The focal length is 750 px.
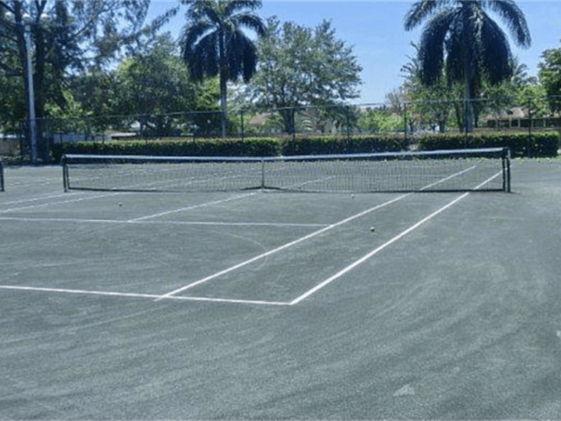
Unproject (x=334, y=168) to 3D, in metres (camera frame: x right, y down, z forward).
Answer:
(2.41, -1.87, 33.72)

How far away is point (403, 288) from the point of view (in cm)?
903

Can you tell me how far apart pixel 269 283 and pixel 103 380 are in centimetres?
378

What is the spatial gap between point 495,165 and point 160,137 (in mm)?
27887

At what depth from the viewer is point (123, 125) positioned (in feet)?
218

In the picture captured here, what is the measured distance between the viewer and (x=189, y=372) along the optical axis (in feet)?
20.3

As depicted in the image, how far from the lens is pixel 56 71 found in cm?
5323

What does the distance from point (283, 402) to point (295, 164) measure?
109 ft

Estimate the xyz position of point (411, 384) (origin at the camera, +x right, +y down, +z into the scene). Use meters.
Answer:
(0.99, 1.32, 5.67)

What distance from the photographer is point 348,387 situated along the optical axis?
570cm

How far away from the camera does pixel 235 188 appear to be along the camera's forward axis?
24.5 m

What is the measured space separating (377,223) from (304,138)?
3011 cm

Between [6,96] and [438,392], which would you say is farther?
[6,96]

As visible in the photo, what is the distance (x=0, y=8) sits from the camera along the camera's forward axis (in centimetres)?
5076

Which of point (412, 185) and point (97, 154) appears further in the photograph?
point (97, 154)

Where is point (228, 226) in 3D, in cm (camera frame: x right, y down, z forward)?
(-106, 32, 1531)

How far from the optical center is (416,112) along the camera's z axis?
203ft

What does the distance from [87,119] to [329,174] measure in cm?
2739

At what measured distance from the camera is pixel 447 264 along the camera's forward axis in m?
10.5

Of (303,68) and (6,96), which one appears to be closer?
(6,96)

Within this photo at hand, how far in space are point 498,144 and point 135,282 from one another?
32.0 m

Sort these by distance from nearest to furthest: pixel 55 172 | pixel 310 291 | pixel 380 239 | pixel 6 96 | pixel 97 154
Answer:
1. pixel 310 291
2. pixel 380 239
3. pixel 55 172
4. pixel 97 154
5. pixel 6 96

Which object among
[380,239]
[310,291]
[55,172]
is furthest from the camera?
[55,172]
